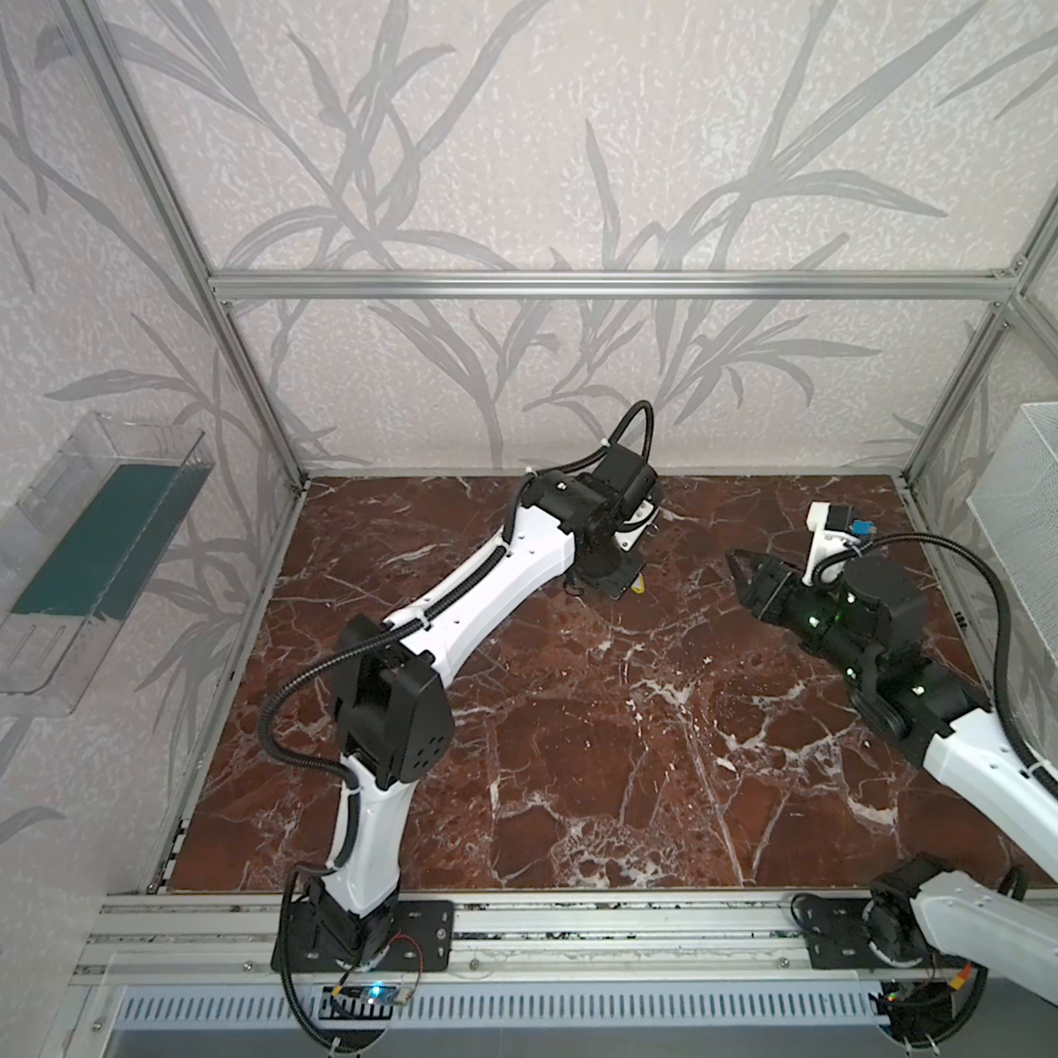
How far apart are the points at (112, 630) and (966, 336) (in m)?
1.25
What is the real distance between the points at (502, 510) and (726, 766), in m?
0.58
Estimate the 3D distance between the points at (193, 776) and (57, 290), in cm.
64.6
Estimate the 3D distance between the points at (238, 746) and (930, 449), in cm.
125.2
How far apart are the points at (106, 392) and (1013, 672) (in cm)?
133.5
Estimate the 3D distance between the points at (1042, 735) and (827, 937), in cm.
47.9
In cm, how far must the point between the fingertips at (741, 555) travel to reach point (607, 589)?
16.4
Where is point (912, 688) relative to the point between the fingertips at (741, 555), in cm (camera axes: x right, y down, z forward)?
9.9, 10.9, -20.3
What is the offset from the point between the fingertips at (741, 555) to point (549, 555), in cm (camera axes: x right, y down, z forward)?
-22.0, -0.7, -18.3
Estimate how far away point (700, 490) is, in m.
1.22
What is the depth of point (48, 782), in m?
0.71
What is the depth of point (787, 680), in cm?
97.7
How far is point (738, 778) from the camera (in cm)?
87.7
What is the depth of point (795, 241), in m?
0.94
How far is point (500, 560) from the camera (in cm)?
56.6
